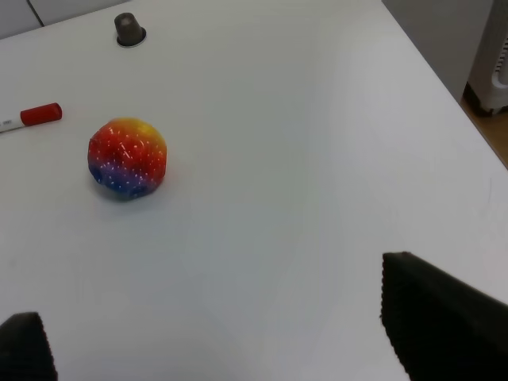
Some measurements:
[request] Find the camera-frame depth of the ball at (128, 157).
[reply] The camera is 38.7 cm from the ball at (128, 157).
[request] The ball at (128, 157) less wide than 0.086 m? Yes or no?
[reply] yes
